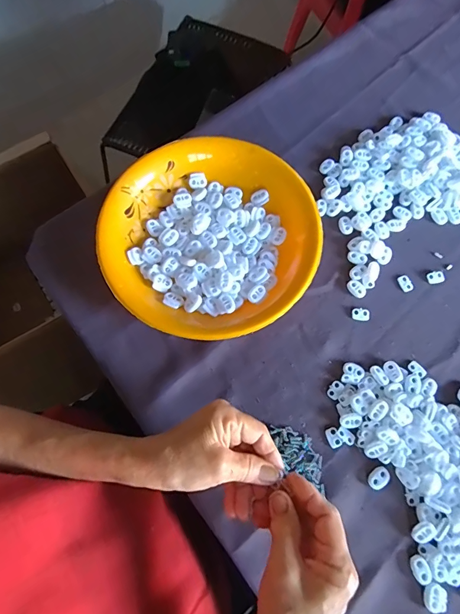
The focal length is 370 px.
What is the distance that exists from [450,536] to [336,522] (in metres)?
0.151

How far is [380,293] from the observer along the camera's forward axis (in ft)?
1.405

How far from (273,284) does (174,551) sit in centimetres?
27.2

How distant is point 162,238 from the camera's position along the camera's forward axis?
0.430 meters

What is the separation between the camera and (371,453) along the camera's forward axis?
1.238 ft

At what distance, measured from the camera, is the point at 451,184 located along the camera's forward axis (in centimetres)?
45.2

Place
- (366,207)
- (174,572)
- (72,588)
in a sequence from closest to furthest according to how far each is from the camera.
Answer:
1. (72,588)
2. (174,572)
3. (366,207)

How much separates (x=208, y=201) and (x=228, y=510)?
32.2 cm

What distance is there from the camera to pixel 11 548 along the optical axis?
0.239 metres

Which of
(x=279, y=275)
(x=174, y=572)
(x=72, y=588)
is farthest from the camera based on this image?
(x=279, y=275)

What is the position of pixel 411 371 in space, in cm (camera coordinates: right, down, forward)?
(19.4, 6.7, 40.4)

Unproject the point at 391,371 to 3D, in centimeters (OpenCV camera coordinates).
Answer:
(17.1, 6.6, 40.1)

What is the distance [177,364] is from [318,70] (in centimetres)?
45.6

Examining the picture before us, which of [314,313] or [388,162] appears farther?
[388,162]

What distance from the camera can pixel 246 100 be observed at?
1.663 feet

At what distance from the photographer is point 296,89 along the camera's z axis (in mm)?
508

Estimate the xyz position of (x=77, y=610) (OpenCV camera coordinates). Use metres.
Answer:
(-0.101, 0.199, 0.258)

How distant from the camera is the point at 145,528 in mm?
338

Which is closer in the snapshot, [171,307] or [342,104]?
[171,307]

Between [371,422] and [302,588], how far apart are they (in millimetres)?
168

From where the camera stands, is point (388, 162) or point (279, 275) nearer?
point (279, 275)

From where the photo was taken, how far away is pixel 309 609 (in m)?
0.258

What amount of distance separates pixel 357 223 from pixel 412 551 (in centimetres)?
34.0
